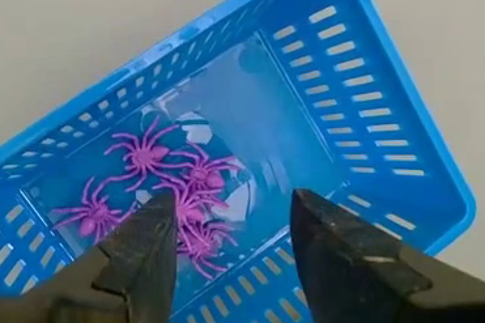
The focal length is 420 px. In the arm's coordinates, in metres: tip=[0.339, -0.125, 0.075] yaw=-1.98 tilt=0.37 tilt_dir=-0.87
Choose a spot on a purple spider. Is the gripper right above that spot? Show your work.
Purple spider: at (145, 154)
Where the gripper would land: (183, 182)
Error right in the image ≈ -0.017 m
Error up in the image ≈ 0.011 m
Image right, in the arm's axes = (cos(yaw), sin(yaw)) = (cos(-1.98), sin(-1.98)) = (-0.398, -0.917)
Image up, in the arm's axes = (-sin(yaw), cos(yaw)) = (0.917, -0.398)
Move = error right × image right + error up × image up = -0.017 × (-0.398, -0.917) + 0.011 × (0.917, -0.398) = (0.017, 0.011) m
New position = tip + move = (0.339, -0.125) + (0.017, 0.011) = (0.356, -0.114) m
Distance to move = √(0.017² + 0.011²) = 0.02025 m
Lined up (within 0.02 m)? 0.02025 ≥ 0.02, so no
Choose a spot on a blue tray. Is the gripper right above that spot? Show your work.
Blue tray: at (279, 80)
Where the gripper would land: (183, 182)
Error right in the image ≈ 0.043 m
Error up in the image ≈ 0.045 m
Image right, in the arm's axes = (cos(yaw), sin(yaw)) = (cos(-1.98), sin(-1.98)) = (-0.398, -0.917)
Image up, in the arm's axes = (-sin(yaw), cos(yaw)) = (0.917, -0.398)
Move = error right × image right + error up × image up = 0.043 × (-0.398, -0.917) + 0.045 × (0.917, -0.398) = (0.024, -0.057) m
New position = tip + move = (0.339, -0.125) + (0.024, -0.057) = (0.363, -0.182) m
Distance to move = √(0.024² + (-0.057)²) = 0.062 m
Lined up (within 0.02 m)? 0.062 ≥ 0.02, so no
